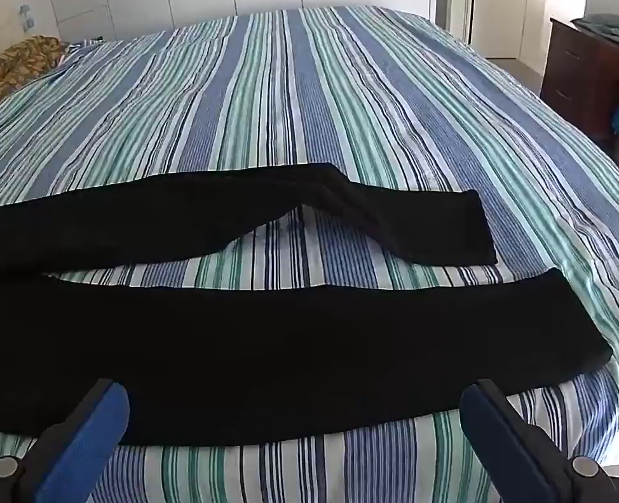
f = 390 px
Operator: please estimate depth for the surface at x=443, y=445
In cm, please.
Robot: 26.3 cm
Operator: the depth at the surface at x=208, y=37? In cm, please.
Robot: 114.2 cm
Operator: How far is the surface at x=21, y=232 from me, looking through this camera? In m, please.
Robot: 0.471 m
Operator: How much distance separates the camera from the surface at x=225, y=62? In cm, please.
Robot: 91.9 cm
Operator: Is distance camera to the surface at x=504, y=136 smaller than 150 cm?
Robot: yes
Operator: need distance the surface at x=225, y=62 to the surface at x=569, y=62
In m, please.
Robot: 1.589 m
